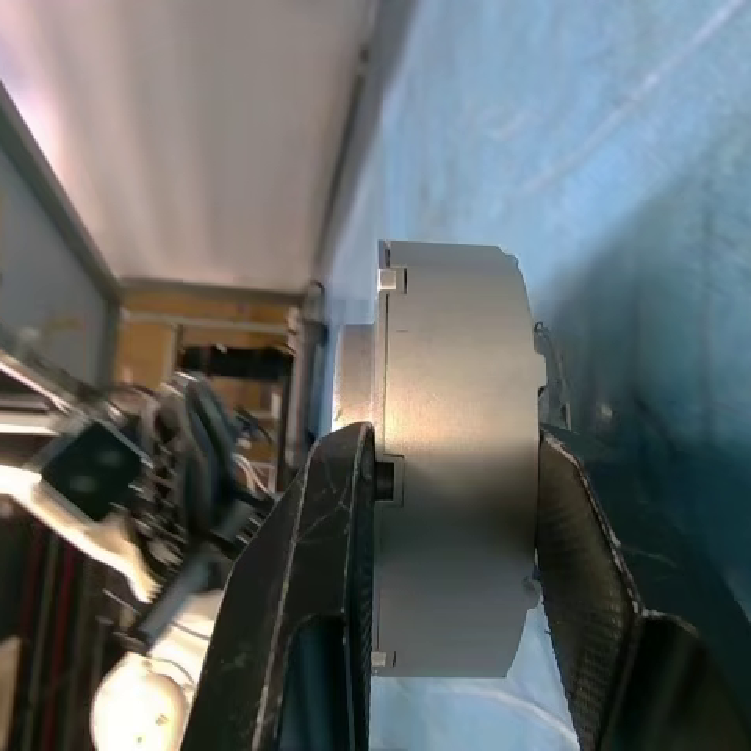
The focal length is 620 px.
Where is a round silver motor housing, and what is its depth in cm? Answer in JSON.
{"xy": [448, 374], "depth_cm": 9.1}
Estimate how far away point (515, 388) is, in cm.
9.0
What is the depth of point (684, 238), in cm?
11.5
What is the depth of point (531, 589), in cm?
9.1
